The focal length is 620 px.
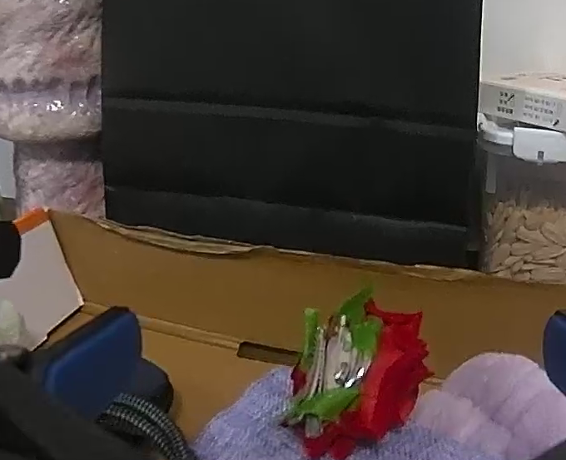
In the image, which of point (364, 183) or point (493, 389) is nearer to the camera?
point (493, 389)

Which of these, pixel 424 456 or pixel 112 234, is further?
pixel 112 234

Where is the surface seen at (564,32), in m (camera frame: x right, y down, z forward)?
(0.207, -0.144, 0.407)

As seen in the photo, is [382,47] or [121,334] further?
[382,47]

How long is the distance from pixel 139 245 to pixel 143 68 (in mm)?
124

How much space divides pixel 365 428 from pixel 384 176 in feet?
0.68

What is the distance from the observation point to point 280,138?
386 millimetres

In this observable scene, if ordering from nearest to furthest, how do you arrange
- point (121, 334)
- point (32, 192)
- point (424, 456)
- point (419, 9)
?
point (121, 334) → point (424, 456) → point (419, 9) → point (32, 192)

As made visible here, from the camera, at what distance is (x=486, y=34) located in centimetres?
42.6

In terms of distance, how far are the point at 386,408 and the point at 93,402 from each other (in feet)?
0.37

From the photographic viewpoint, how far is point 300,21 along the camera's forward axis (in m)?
0.35

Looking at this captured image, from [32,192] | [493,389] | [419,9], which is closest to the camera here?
[493,389]

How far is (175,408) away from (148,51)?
22.9 cm

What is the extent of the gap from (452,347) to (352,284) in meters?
0.06

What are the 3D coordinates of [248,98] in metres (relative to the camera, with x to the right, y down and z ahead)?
(-0.022, -0.082, 0.385)

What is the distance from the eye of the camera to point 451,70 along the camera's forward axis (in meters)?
0.33

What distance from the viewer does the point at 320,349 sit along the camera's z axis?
212 mm

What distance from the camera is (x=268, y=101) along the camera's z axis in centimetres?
38.1

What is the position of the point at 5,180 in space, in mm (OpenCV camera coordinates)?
(-243, -38, 501)

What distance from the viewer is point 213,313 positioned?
0.36m

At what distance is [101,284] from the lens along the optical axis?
0.38 metres

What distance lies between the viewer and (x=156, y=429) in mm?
220

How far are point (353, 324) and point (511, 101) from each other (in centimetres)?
21.2
